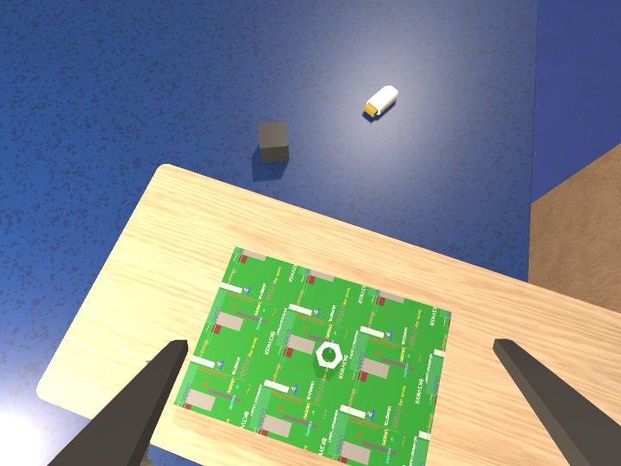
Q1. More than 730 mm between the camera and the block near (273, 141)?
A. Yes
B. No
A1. B. No

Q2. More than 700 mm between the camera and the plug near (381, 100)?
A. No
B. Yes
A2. A. No

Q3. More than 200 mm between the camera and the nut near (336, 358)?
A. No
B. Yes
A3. B. Yes

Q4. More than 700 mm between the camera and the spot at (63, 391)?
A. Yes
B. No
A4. B. No

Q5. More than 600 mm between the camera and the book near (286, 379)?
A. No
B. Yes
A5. A. No

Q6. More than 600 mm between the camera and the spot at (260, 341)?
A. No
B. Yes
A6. A. No

